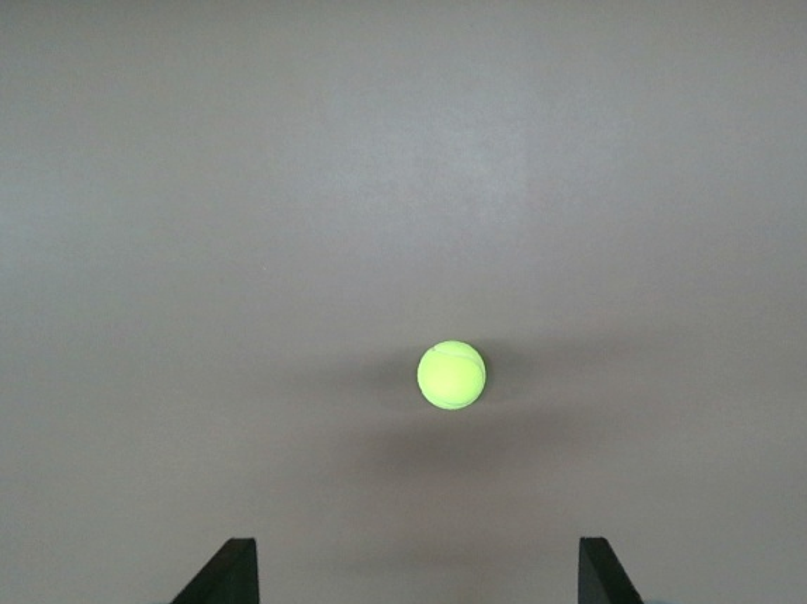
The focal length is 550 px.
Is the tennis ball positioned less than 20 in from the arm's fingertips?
Yes
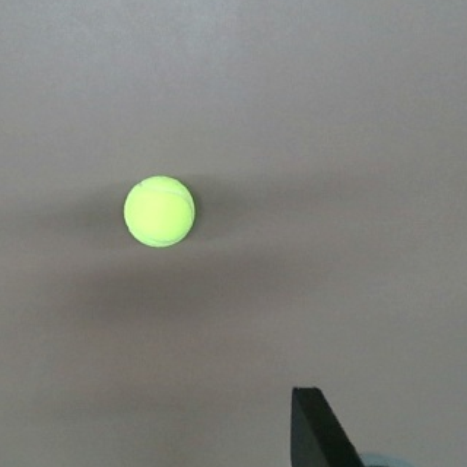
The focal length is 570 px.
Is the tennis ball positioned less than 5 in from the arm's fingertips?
No
